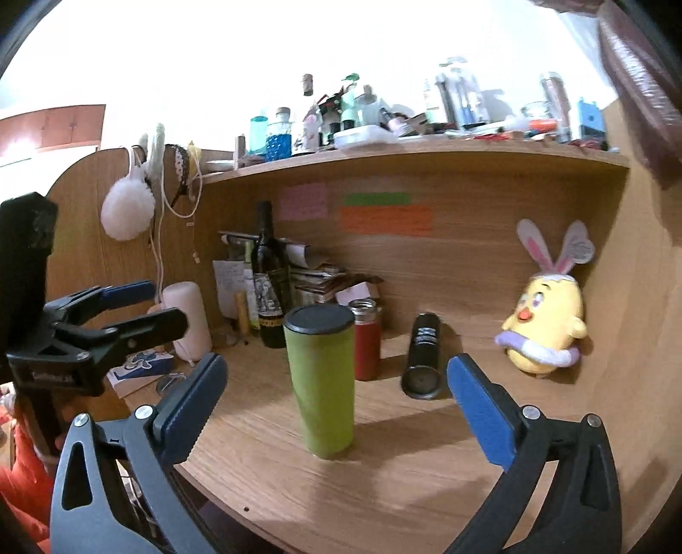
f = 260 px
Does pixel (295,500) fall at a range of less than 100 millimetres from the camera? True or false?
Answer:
False
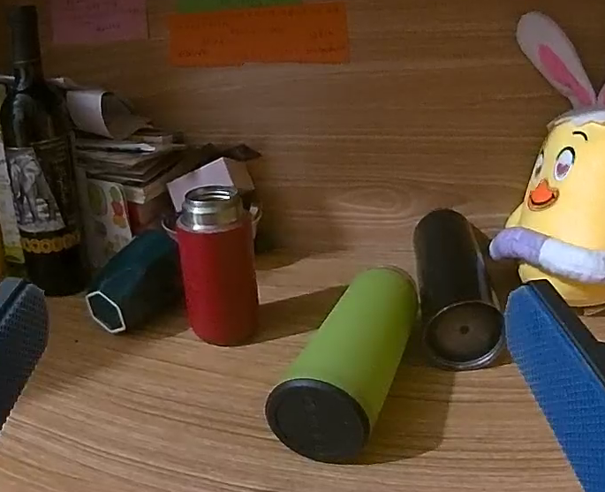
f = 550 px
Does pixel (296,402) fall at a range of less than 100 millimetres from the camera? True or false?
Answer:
False
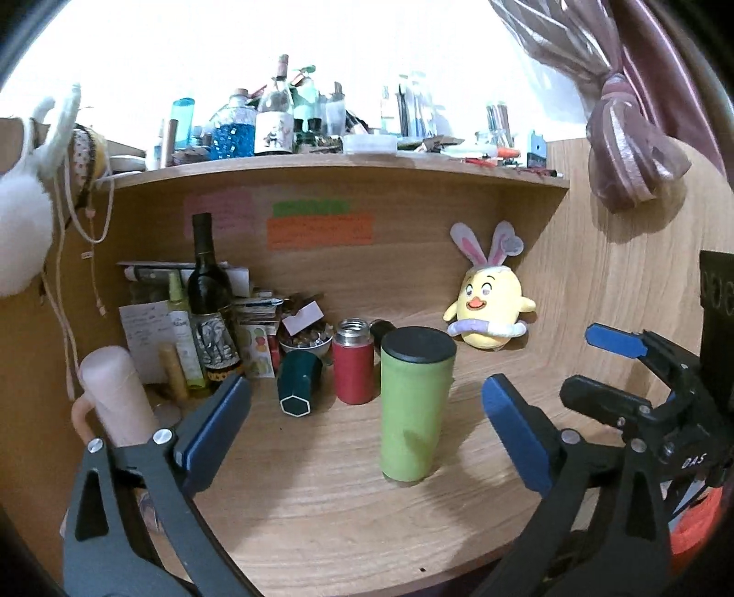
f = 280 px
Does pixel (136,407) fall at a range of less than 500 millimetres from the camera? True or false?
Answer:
True
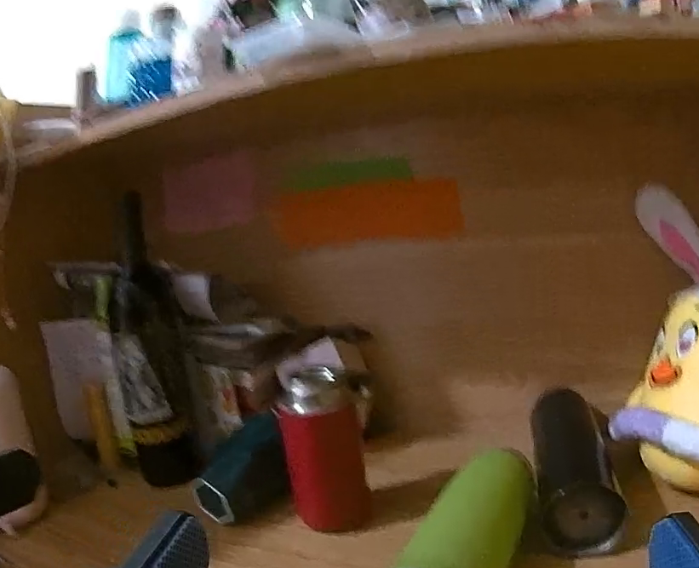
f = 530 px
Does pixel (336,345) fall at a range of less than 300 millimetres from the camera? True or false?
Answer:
False
